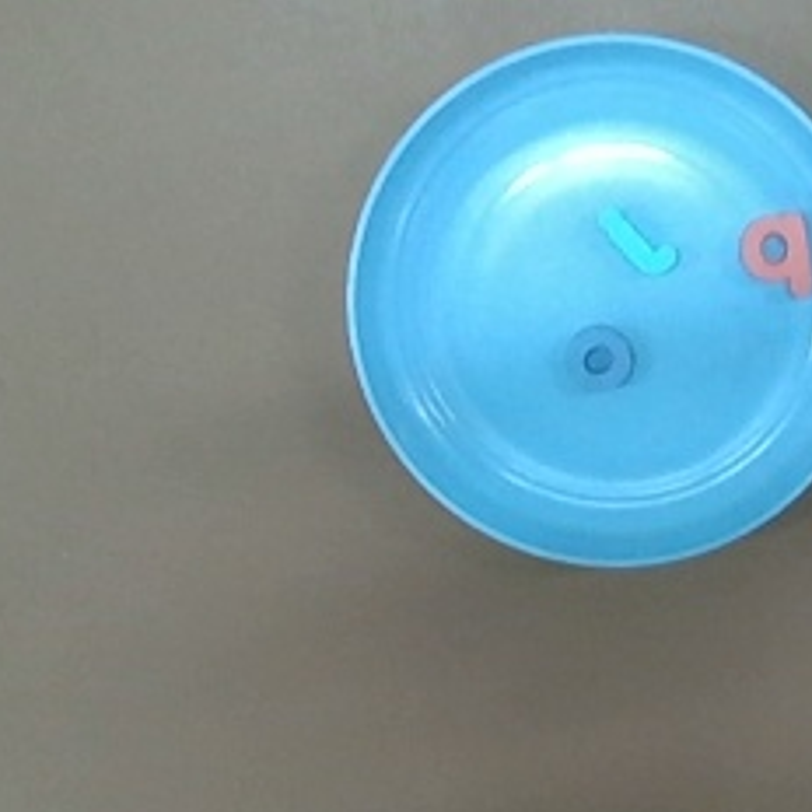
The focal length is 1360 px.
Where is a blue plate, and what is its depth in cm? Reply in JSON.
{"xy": [614, 285], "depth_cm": 51.8}
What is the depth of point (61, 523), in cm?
55.4
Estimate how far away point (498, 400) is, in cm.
52.9
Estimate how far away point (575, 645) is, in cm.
56.1
